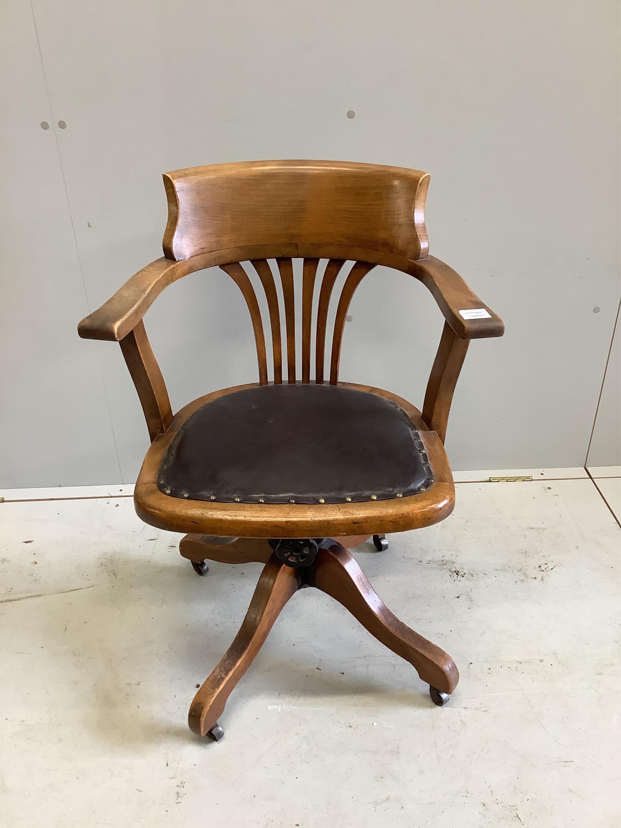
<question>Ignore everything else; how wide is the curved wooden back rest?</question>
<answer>The curved wooden back rest: about 0.42 m.</answer>
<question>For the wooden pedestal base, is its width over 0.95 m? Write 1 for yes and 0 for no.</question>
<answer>0</answer>
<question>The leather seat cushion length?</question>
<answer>Roughly 0.36 m at its longest.</answer>
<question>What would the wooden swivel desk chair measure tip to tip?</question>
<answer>Approximately 0.88 m.</answer>
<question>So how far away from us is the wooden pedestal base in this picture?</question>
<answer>Somewhere near 1.25 m.</answer>
